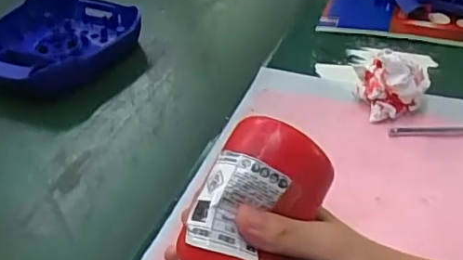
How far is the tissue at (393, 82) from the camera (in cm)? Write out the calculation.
Edge pixels: (357, 85), (430, 85)
Physical size ~ 7.0 cm
Apparent size = 430 - 357 = 73 px
Focal length ~ 560 px
Depth = focal length * physical size / apparent size = 560 * 7.0 / 73 = 53.7 cm
